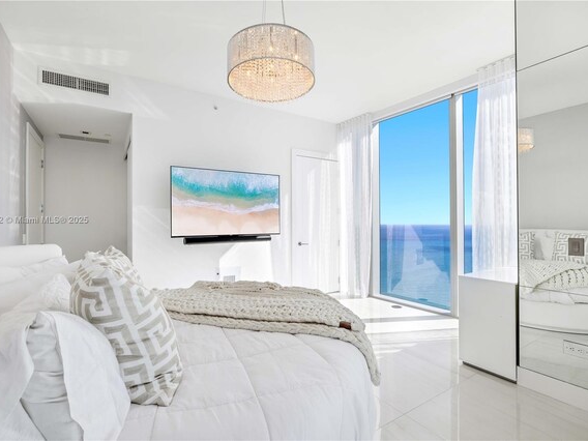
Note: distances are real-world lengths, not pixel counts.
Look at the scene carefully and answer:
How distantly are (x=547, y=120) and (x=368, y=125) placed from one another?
243cm

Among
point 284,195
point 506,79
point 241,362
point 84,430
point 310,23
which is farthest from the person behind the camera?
point 284,195

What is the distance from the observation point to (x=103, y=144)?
4.10 m

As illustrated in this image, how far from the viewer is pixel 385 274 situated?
14.6ft

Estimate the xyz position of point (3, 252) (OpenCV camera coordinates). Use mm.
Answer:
(-1470, 159, 1462)

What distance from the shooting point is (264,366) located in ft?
3.57

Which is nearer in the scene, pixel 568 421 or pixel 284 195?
pixel 568 421

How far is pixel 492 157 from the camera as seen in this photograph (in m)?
3.01

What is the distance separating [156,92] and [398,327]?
12.0ft

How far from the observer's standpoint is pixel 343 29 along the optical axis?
242 centimetres

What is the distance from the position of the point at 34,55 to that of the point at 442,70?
12.9 feet

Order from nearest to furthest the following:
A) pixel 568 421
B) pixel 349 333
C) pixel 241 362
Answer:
pixel 241 362
pixel 349 333
pixel 568 421

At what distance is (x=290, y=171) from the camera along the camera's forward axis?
422 centimetres

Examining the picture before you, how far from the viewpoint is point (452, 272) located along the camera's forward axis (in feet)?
11.5

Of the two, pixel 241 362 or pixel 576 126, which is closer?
pixel 241 362

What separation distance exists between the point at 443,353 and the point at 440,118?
2739mm

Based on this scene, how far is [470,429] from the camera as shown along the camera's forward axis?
1665mm

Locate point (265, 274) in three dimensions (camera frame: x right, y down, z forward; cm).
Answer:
(-38, 73, 396)

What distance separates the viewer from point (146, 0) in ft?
6.78

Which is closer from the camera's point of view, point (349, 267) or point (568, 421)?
point (568, 421)

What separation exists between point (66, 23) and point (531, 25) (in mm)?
3381

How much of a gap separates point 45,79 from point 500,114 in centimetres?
434

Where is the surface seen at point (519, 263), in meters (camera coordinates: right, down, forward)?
(1.61, 0.31, 2.16)
